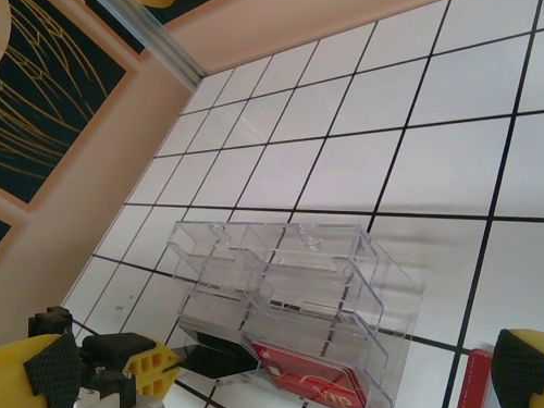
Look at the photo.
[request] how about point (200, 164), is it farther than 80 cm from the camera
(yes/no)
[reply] no
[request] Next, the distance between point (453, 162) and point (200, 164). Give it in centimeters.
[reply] Estimated: 39 cm.
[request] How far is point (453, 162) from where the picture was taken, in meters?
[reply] 0.36 m or so.
